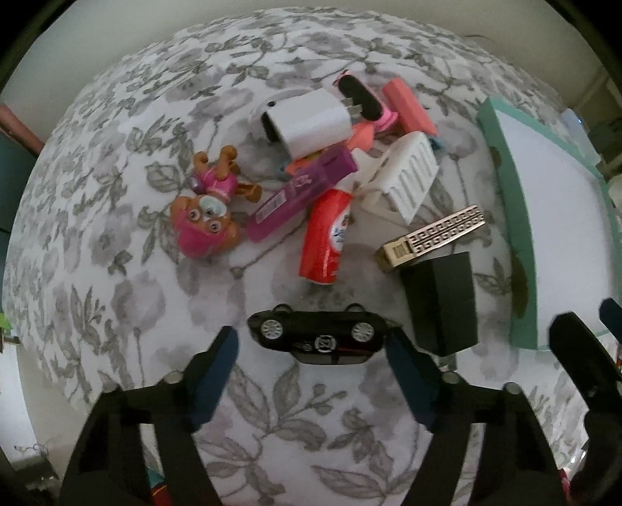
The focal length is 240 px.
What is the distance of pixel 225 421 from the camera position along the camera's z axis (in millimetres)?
132

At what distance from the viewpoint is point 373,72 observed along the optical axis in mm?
179

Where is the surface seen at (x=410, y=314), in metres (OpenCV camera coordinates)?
(0.063, 0.030, 0.140)

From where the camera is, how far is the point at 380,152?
16.2 cm

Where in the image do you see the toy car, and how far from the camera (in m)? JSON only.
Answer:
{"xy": [319, 334], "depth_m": 0.110}

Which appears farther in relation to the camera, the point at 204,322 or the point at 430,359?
the point at 204,322

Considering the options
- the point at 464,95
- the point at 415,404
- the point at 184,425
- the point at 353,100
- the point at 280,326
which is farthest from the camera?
the point at 464,95

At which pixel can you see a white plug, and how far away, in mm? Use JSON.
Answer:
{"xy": [311, 123], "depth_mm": 118}

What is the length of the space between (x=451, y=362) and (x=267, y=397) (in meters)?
0.123

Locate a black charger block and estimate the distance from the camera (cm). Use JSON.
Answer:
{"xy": [441, 304], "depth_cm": 10.2}

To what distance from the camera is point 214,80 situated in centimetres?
19.4

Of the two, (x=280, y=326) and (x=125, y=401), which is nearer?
(x=125, y=401)

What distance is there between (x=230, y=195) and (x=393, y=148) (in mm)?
104

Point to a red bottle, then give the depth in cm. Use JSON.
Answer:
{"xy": [325, 238], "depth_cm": 12.4}

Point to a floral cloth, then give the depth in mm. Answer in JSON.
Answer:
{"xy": [128, 296], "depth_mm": 152}

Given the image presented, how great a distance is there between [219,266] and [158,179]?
109 millimetres

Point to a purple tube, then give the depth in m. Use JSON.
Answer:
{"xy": [299, 195], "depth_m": 0.123}

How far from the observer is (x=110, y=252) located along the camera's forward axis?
161 mm

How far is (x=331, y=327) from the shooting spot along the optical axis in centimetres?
11.1

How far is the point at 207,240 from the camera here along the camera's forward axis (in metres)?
0.130

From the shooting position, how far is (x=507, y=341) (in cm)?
12.9

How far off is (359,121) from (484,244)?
129mm

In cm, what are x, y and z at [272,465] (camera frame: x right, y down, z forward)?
(-2.6, 13.9, 12.4)
